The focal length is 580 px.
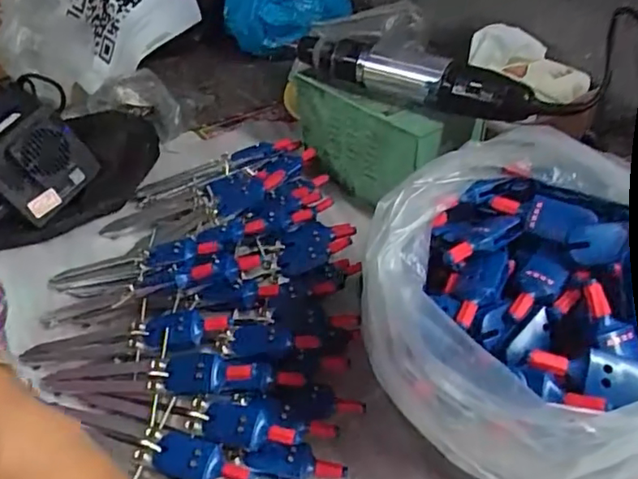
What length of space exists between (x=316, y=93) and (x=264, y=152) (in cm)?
7.3

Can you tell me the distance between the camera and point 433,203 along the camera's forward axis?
330 millimetres

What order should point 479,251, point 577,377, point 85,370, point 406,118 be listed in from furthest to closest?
point 406,118 → point 85,370 → point 479,251 → point 577,377

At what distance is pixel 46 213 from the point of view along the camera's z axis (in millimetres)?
491

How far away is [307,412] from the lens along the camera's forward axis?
34.6 centimetres

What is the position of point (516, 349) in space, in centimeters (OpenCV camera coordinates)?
(9.7, 5.4, 28.4)

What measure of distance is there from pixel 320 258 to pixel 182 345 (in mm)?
123

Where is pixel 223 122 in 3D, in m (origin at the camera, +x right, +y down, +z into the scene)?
(-0.112, -0.137, 0.681)

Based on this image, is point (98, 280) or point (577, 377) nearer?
point (577, 377)

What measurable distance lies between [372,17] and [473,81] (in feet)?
0.798

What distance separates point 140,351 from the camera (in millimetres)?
373

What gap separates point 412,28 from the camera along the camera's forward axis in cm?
59.8

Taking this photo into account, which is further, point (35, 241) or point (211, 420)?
point (35, 241)

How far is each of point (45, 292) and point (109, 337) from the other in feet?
0.333

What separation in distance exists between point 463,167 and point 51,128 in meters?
0.329

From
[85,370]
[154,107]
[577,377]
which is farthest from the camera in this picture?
[154,107]

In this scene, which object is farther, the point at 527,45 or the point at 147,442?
the point at 527,45

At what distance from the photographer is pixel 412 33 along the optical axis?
0.597 m

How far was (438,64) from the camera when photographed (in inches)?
17.84

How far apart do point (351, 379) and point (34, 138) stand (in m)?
0.313

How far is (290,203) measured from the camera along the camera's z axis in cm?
47.6

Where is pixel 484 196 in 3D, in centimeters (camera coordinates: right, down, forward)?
(9.7, -2.6, 34.0)

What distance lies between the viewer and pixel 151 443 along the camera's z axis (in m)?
0.326
